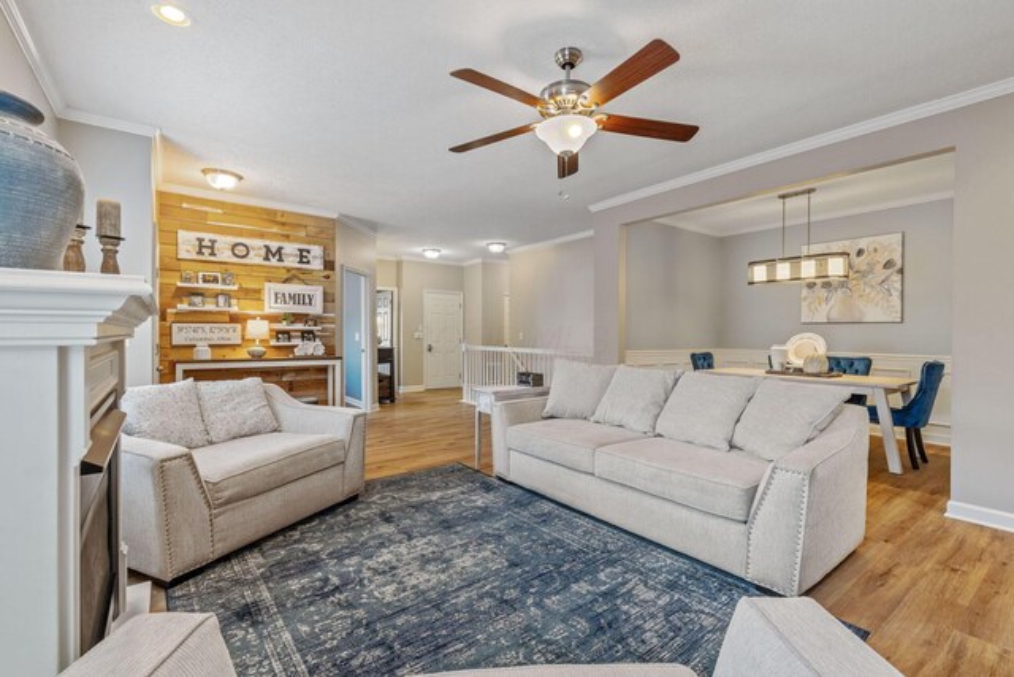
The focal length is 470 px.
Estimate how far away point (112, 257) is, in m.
1.31
